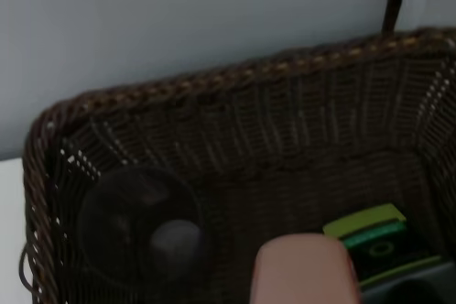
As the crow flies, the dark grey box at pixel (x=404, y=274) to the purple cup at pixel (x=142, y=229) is 21 centimeters.
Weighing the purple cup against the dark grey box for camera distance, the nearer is the dark grey box.
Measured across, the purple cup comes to 9 centimeters.
